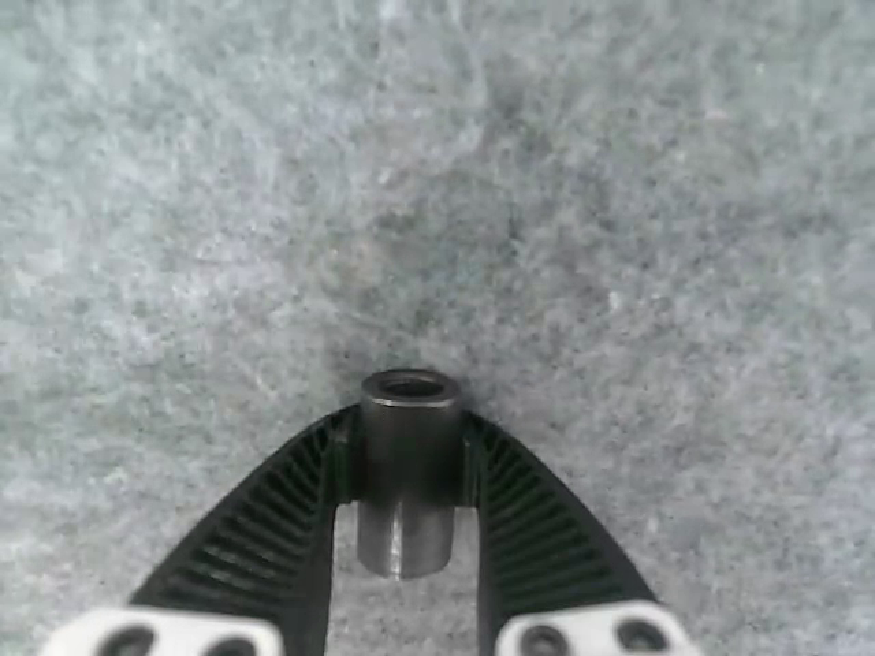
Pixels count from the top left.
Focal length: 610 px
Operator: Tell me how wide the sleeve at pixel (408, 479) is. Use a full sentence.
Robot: In reality, the sleeve at pixel (408, 479) is 1.9 cm wide.
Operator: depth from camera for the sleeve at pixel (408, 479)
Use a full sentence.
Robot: The camera sees the sleeve at pixel (408, 479) at a depth of 10.8 cm.
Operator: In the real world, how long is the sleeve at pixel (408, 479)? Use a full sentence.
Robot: The real-world length of the sleeve at pixel (408, 479) comes to approximately 3.8 cm.
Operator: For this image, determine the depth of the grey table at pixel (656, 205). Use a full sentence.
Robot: Relative to the camera, the grey table at pixel (656, 205) sits at a depth of 10.8 cm.
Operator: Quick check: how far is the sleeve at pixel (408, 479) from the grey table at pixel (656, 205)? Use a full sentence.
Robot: The Euclidean distance from the sleeve at pixel (408, 479) to the grey table at pixel (656, 205) measures 6.5 cm.
